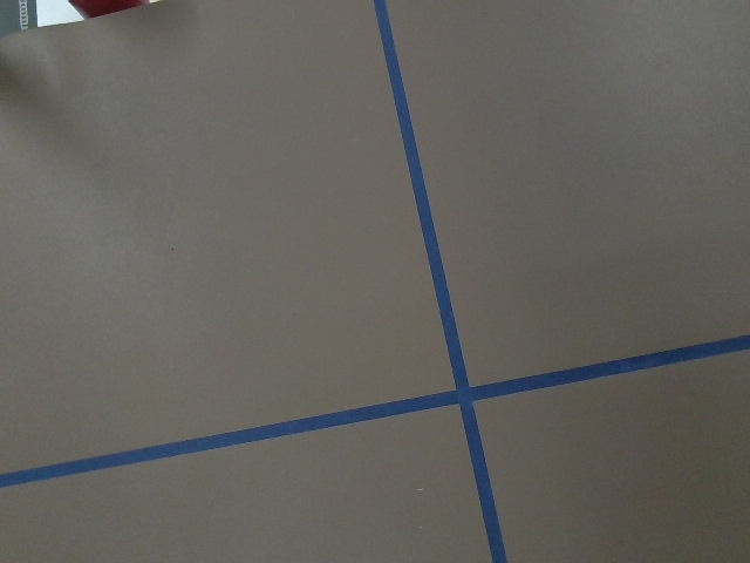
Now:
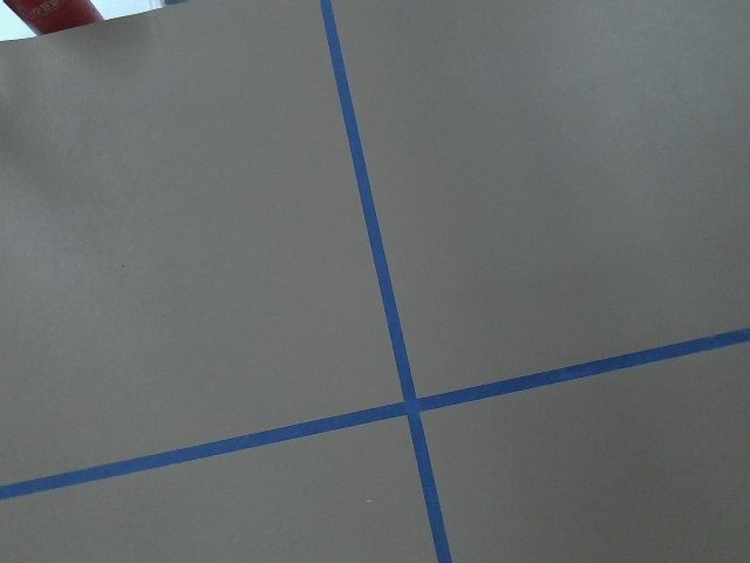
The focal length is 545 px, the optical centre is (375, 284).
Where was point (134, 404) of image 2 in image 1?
[183, 387]
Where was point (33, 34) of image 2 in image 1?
[81, 18]
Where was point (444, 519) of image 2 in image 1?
[497, 511]
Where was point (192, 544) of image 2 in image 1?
[241, 528]
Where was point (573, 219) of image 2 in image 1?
[635, 204]
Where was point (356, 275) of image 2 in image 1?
[407, 260]
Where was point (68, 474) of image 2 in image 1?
[119, 455]
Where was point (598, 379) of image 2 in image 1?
[661, 371]
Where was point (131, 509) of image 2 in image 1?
[181, 492]
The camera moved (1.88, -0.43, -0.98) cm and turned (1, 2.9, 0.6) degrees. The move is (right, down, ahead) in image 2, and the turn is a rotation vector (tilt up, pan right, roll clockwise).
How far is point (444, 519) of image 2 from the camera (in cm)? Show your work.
Match in image 1: (497, 511)
Lens distortion: small
With the camera's turn undone = (497, 511) rotated by (-1, -2.9, -0.6) degrees = (472, 519)
Shift in x = 472 - 444 = 28 px
Pixels from centre = 472 - 375 = 97 px
Depth = (focal length * move right - pixels from centre * move ahead) / shift = (545 * 1.88 - 97 * (-0.98)) / 28 = (1024.6 - (-95.06)) / 28 = 1119.66 / 28 = 40.0 cm
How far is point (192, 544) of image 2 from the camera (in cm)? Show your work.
Match in image 1: (241, 528)
Lens distortion: small
With the camera's turn undone = (241, 528) rotated by (-1, -2.9, -0.6) degrees = (213, 545)
Shift in x = 213 - 192 = 21 px
Pixels from centre = 213 - 375 = -162 px
Depth = (focal length * move right - pixels from centre * move ahead) / shift = (545 * 1.88 - (-162) * (-0.98)) / 21 = (1024.6 - 158.76) / 21 = 865.84 / 21 = 41.2 cm
